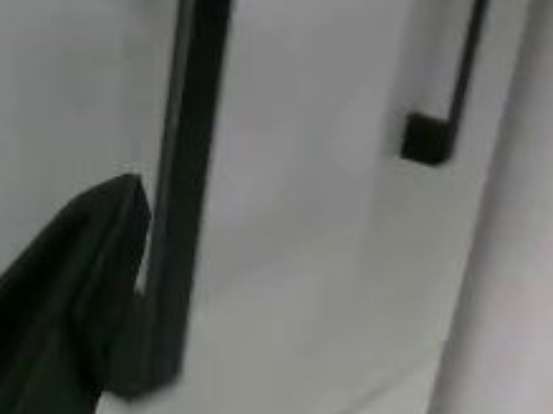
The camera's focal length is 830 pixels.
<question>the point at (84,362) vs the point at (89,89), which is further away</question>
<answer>The point at (89,89), it's more distant.</answer>
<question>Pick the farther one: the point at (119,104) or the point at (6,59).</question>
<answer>My answer is the point at (119,104).</answer>
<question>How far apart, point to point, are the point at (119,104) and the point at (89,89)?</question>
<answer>Around 1.0 cm.</answer>
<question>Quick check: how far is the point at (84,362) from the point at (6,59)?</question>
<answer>Estimated: 8.5 cm.</answer>
